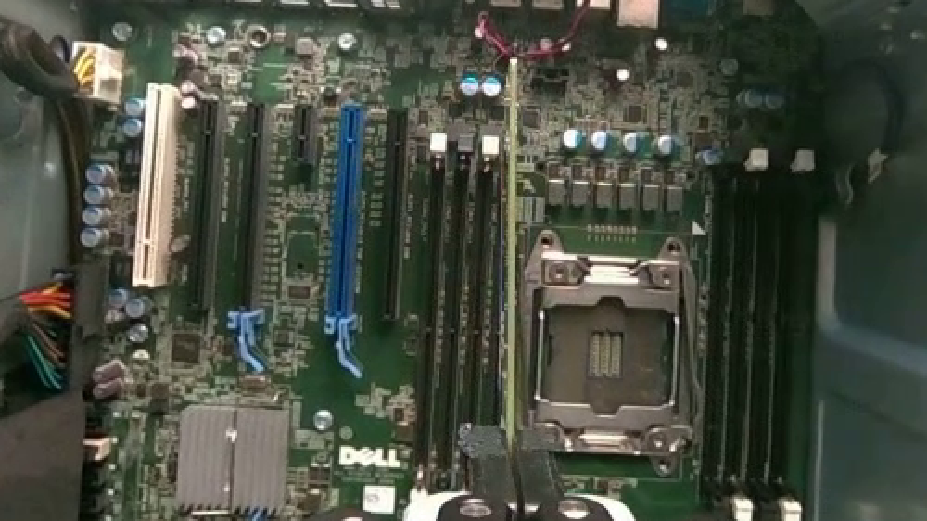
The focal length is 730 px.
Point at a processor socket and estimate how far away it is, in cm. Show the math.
Position in the image: (607, 342)
Edges: (604, 453), (610, 258)
Size in pixels = sqrt((610 - 604)^2 + (453 - 258)^2) = 195 px
Physical size: about 8.3 cm
Distance = focal length * physical size / size in pixels = 730 * 8.3 / 195 = 31.1 cm
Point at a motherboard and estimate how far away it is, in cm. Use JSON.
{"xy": [290, 330], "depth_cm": 31.5}
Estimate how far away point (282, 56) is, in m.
0.322
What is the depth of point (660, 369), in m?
0.315
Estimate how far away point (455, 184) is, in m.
0.317
